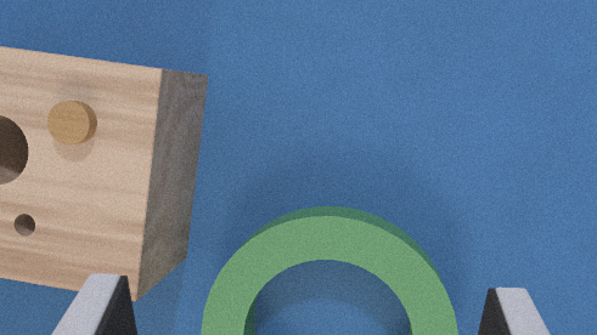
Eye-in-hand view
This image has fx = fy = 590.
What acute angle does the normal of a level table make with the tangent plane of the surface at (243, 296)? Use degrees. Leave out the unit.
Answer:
90
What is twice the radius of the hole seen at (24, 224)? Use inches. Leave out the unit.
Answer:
0.3
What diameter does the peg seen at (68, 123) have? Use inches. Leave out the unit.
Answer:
0.6
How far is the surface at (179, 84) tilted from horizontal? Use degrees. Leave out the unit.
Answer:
90
